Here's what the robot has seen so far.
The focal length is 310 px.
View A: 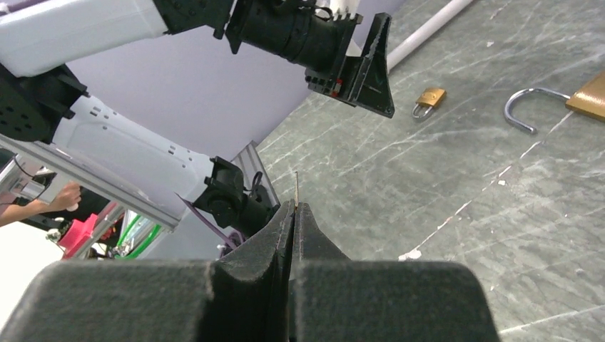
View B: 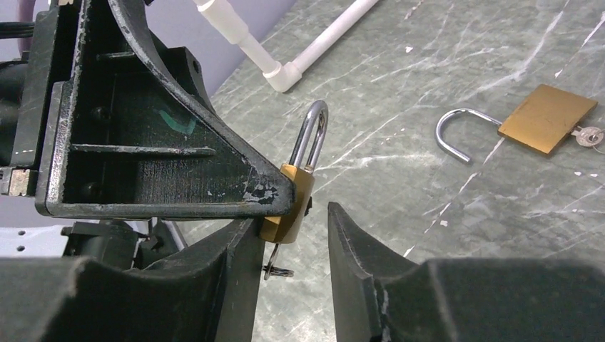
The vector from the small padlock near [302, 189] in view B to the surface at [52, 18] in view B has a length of 0.121 m.
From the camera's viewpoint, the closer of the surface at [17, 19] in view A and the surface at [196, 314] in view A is the surface at [196, 314] in view A.
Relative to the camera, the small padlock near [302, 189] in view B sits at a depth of 0.127 m.
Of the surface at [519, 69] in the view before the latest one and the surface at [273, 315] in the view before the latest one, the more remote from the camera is the surface at [519, 69] in the view before the latest one.
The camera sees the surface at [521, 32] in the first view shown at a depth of 0.452 m.
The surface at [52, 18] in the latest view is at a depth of 0.122 m.
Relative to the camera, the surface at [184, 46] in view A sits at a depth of 0.648 m.
